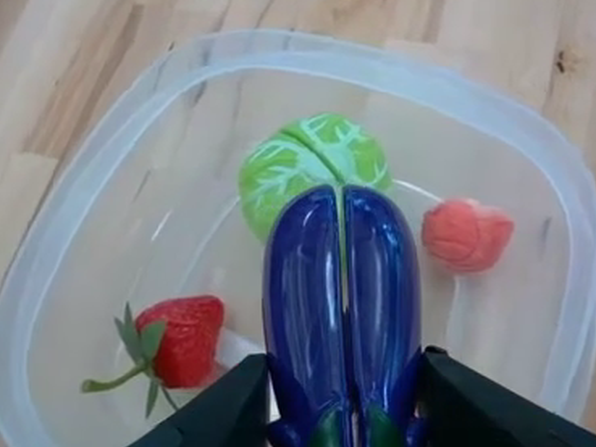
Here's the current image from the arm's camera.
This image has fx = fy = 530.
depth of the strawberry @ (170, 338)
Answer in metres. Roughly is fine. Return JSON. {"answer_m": 0.17}
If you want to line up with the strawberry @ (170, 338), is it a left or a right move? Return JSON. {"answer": "left"}
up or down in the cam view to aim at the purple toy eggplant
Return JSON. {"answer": "up"}
